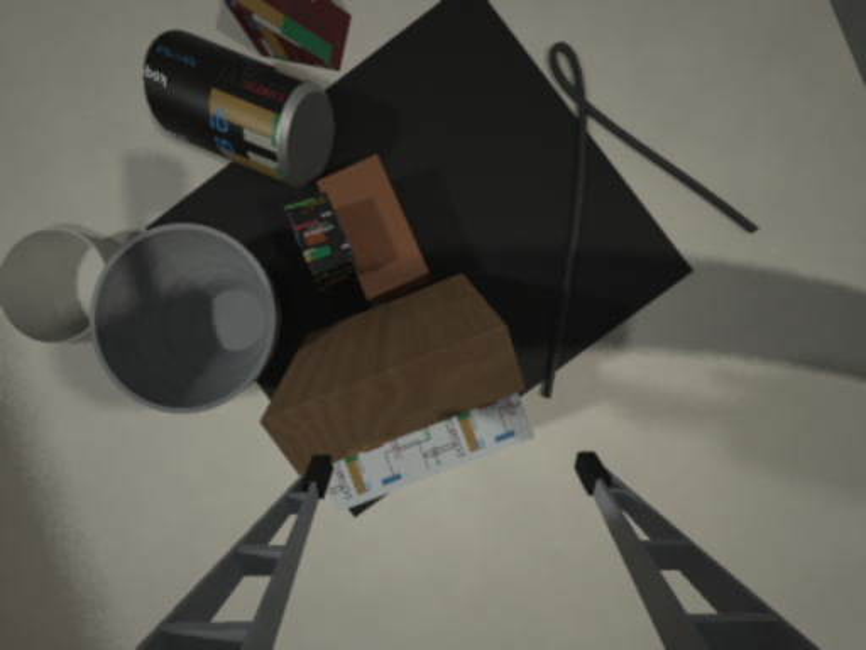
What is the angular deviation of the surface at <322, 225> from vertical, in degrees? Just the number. 74
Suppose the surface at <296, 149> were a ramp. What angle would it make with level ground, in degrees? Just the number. 90
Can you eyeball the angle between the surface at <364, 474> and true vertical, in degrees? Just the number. 90
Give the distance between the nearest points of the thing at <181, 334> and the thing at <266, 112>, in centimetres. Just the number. 5.8
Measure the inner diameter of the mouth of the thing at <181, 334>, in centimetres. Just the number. 12.6
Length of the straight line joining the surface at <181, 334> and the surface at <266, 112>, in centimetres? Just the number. 18.9
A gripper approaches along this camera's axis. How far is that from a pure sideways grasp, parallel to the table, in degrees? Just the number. 88
